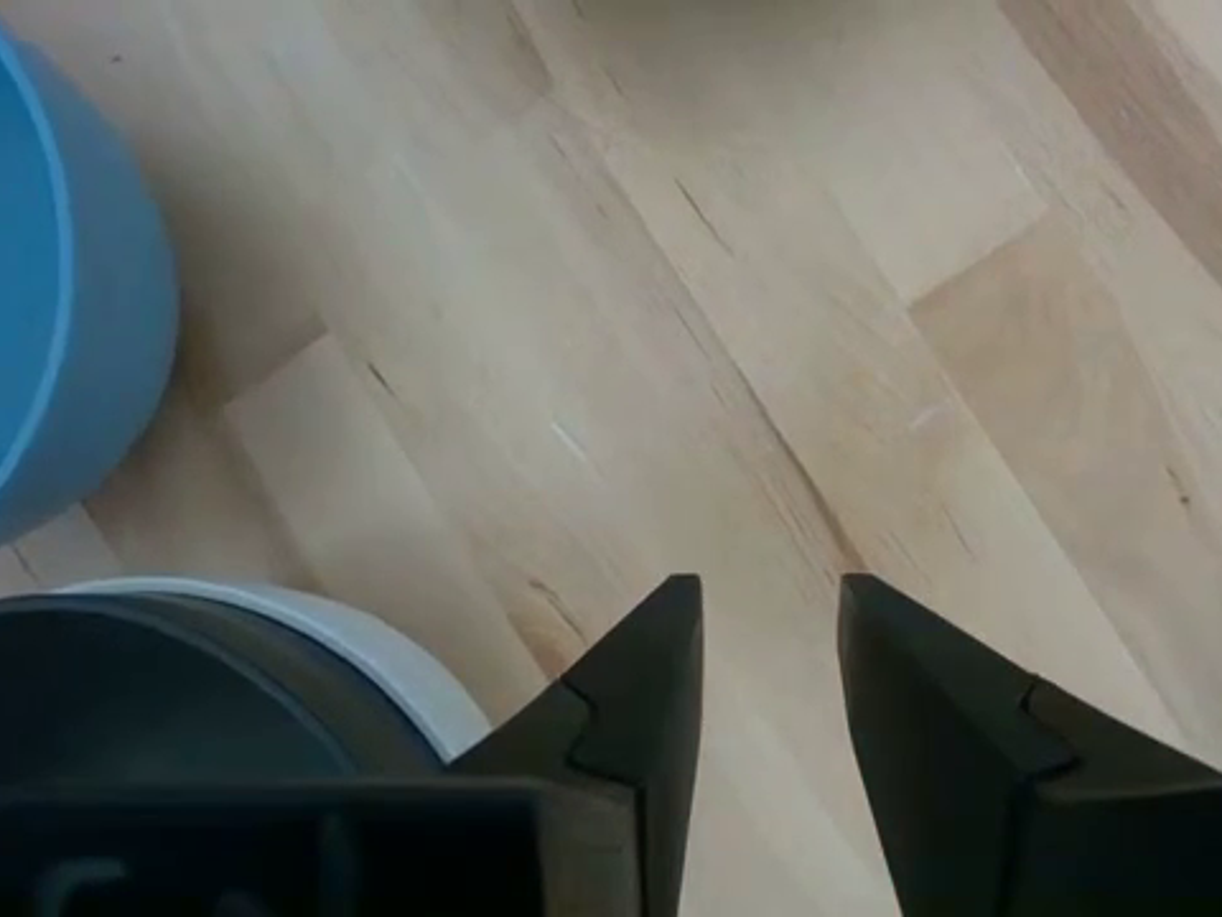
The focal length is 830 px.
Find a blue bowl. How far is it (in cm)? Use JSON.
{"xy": [34, 258], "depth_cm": 23.6}
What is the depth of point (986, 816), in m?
0.065
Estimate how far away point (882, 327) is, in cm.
22.8
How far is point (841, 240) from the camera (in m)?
0.228
